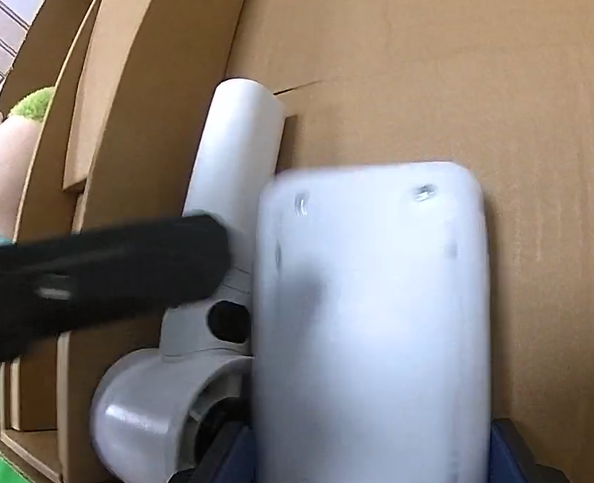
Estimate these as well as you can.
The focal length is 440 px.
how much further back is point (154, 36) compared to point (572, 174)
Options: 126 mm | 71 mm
71 mm
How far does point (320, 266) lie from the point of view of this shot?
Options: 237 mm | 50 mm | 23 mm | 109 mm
109 mm
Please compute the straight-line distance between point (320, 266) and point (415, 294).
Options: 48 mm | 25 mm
25 mm
